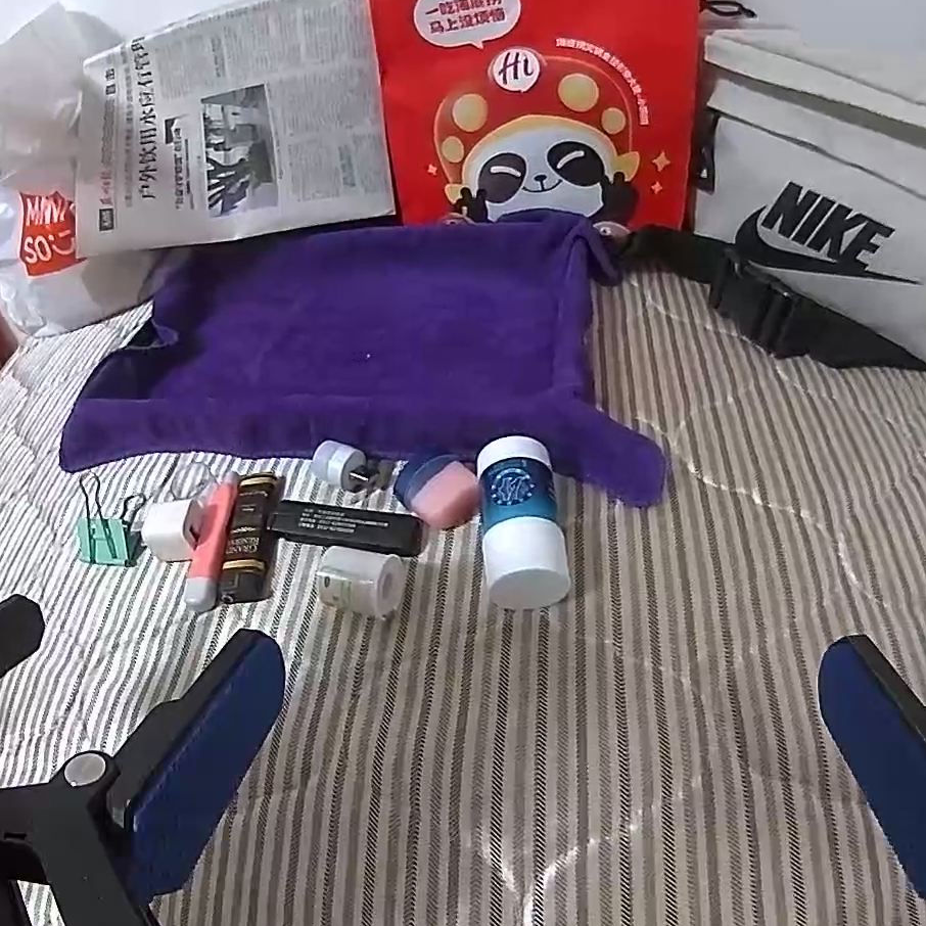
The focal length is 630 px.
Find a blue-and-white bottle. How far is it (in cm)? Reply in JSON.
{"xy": [522, 520], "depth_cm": 26.7}
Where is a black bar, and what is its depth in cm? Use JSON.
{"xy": [352, 528], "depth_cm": 29.7}
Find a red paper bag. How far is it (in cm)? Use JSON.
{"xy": [541, 67], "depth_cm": 37.9}
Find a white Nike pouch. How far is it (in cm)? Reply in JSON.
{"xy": [898, 211], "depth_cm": 32.9}
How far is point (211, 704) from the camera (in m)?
0.08
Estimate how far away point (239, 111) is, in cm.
39.7
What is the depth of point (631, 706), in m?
0.24
